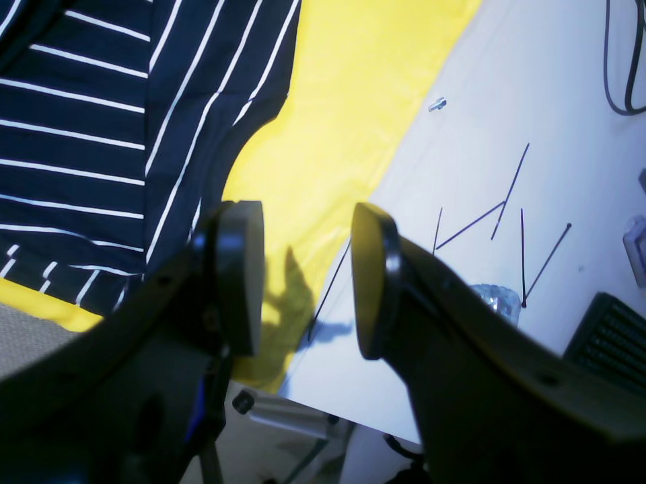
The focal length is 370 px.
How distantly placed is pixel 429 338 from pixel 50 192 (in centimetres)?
29.2

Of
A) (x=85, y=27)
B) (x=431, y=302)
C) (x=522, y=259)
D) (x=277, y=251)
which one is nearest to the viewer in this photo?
(x=431, y=302)

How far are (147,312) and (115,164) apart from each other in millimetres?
249

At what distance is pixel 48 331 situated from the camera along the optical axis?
2.975 ft

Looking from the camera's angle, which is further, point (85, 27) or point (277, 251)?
point (277, 251)

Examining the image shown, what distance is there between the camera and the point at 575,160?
20.28 inches

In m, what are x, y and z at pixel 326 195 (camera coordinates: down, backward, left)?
(-0.046, -0.361, -0.003)

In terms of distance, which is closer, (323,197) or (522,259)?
(323,197)

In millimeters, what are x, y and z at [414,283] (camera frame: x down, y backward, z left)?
(9, -86, -21)

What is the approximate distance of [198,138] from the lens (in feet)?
0.965

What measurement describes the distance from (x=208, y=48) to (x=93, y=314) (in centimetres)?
23.1

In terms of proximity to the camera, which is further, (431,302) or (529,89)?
(529,89)

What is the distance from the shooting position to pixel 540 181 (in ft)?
1.623

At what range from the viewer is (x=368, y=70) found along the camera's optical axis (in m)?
0.349

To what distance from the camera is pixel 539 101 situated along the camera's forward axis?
1.505ft

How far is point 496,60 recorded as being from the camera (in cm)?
41.5

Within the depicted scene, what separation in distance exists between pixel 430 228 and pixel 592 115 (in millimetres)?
291

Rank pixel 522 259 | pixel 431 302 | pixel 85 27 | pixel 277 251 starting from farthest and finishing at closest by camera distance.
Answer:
1. pixel 522 259
2. pixel 277 251
3. pixel 85 27
4. pixel 431 302

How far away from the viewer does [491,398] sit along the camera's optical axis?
0.062 meters

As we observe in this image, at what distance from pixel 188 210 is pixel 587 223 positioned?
0.560m

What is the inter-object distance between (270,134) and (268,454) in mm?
1184

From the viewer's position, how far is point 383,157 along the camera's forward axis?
38.0 cm

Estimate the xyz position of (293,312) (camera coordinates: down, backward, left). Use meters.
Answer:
(0.071, -0.372, 0.031)
